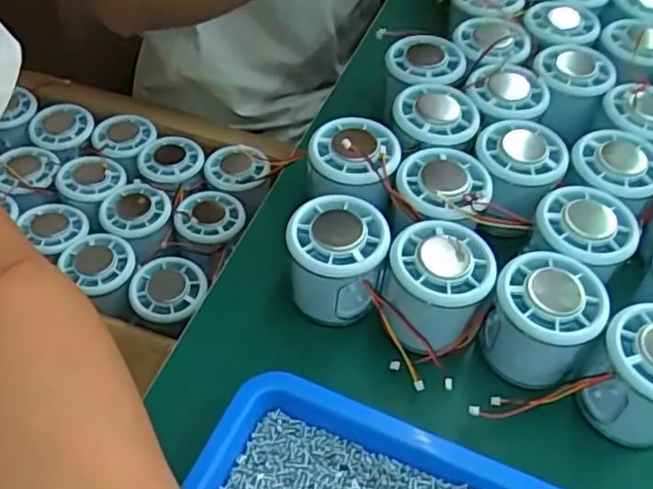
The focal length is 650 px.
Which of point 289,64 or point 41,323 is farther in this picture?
point 289,64

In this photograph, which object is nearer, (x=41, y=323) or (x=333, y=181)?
(x=41, y=323)

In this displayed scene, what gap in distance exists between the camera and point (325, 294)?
361 millimetres

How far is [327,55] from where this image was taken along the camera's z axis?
73.6 centimetres

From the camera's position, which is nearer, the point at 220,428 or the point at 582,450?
the point at 220,428

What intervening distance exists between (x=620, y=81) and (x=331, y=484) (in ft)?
1.072

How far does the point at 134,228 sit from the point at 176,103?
23.6 cm

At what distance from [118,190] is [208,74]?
0.186 m

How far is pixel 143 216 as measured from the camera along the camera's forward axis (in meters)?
0.524

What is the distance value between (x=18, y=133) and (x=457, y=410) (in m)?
0.476

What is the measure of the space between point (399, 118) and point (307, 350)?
0.523 ft

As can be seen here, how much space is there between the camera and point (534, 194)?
39.5 cm

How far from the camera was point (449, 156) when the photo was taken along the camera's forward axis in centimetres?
39.7

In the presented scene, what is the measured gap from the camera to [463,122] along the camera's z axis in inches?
16.52

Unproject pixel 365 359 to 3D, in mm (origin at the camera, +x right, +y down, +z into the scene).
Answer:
(23, 68, 382)

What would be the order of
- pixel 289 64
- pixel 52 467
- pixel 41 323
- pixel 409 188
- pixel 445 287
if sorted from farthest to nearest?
pixel 289 64
pixel 409 188
pixel 445 287
pixel 41 323
pixel 52 467

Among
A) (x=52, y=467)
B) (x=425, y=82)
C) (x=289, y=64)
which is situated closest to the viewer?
(x=52, y=467)

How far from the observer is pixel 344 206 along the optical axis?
371 millimetres

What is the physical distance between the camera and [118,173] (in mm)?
568

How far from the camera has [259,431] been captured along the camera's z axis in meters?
0.334

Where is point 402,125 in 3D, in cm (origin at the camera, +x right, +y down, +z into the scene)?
(5.0, -7.8, 42.1)

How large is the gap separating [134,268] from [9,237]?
0.603ft

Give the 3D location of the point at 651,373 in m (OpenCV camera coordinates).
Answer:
(0.157, 0.062, 0.312)
